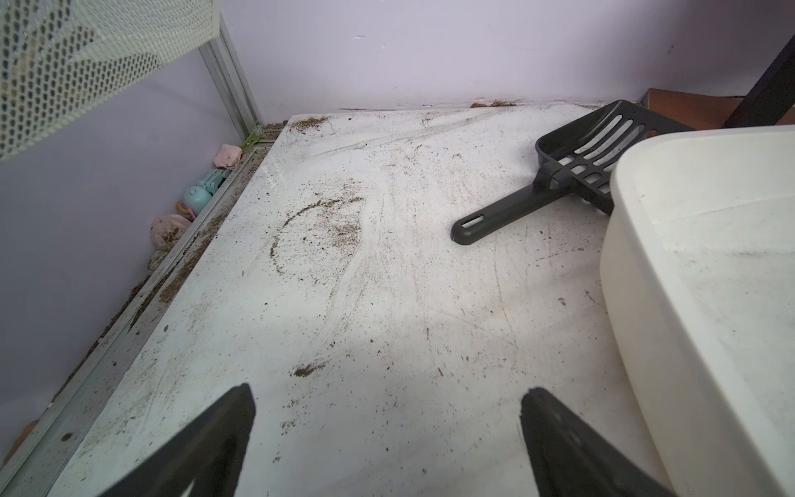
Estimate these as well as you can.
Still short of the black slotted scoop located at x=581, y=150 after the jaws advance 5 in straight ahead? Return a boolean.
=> true
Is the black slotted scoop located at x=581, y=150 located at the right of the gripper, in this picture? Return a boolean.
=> true
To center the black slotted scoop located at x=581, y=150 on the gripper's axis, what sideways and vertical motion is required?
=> 8.1 in right / 1.4 in up
